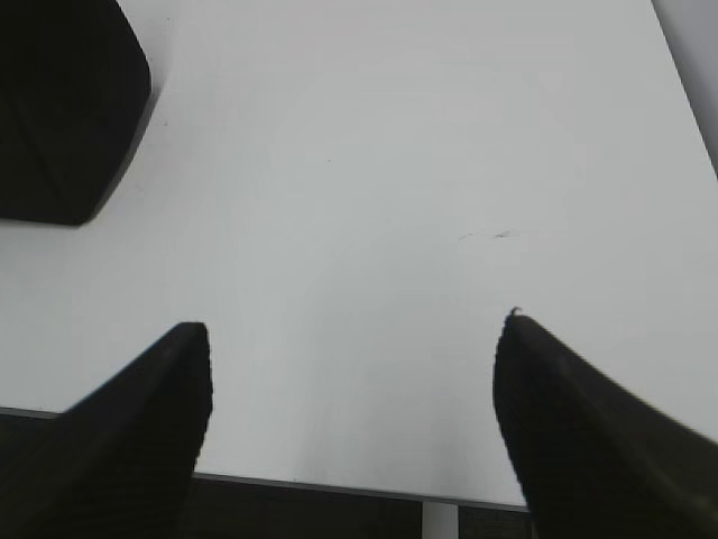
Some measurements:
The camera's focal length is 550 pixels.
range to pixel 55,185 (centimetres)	34.3
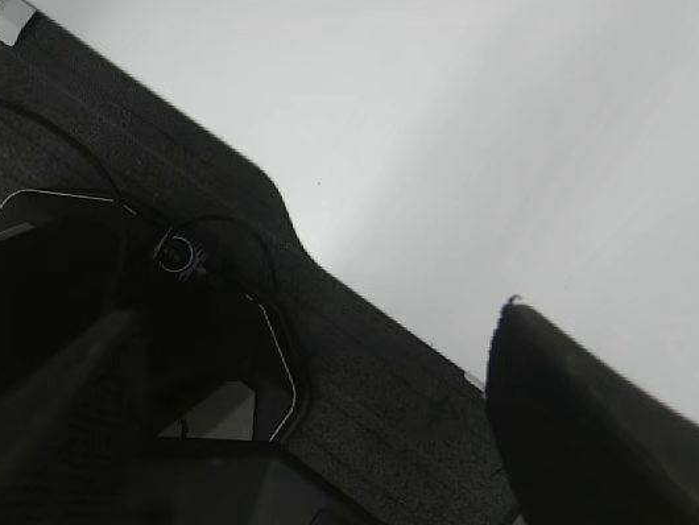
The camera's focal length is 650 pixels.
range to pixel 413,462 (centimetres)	108.6
